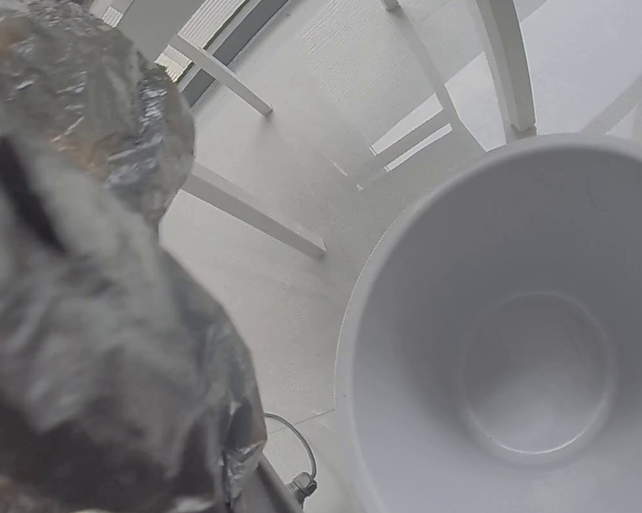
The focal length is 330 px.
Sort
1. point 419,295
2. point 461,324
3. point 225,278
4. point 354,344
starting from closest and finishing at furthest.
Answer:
point 354,344 < point 419,295 < point 461,324 < point 225,278

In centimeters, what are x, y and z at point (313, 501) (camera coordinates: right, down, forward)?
(0.9, 32.3, 38.6)

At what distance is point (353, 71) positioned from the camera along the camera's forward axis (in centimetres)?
58.4

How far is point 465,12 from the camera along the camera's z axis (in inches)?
19.10

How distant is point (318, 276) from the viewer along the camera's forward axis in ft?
1.657

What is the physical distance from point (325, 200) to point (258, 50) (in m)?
0.529

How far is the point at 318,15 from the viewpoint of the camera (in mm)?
684

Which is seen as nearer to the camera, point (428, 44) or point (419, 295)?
point (419, 295)

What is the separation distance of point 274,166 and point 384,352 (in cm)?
48.7

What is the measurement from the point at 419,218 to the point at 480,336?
234mm

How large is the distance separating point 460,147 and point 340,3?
1.591ft

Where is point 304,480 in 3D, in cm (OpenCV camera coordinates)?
(-0.5, 24.6, 32.8)

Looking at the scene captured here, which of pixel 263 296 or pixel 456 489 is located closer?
pixel 456 489

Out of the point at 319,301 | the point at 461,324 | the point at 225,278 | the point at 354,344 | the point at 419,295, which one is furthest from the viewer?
the point at 225,278

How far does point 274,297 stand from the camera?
53.7 cm

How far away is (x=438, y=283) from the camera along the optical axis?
0.253 m

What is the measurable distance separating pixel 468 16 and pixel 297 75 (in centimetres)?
35.2

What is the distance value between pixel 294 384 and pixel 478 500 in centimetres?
30.9

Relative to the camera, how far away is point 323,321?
477mm

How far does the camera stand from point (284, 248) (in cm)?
55.6

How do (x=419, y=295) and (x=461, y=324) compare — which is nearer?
(x=419, y=295)

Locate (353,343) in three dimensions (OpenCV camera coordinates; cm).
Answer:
(2.0, 4.9, 19.2)

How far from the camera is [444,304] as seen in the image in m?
0.285
